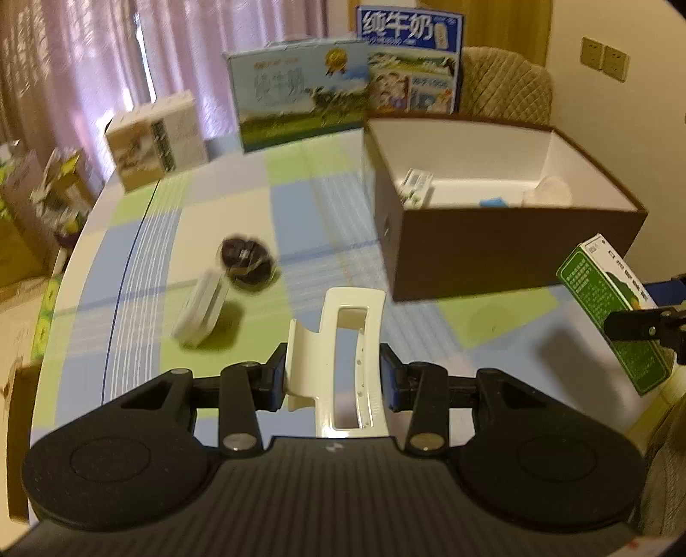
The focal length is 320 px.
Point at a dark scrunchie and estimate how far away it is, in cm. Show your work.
Pixel: (246, 261)
Endpoints: (237, 235), (258, 289)
Size in the image = sqrt((258 - 237)^2 + (289 - 235)^2) = 58 px
Actual size ≈ 6.6 cm
Depth = focal length * actual size / size in the image = 320 * 6.6 / 58 = 36.4 cm
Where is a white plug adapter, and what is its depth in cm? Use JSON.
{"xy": [201, 306], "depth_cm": 26.6}
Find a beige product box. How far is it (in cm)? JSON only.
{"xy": [157, 139], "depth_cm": 48.4}
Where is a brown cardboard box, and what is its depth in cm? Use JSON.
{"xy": [506, 248], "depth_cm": 27.9}
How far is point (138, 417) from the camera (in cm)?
6.0
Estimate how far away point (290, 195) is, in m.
0.476
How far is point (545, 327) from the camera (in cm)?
29.4
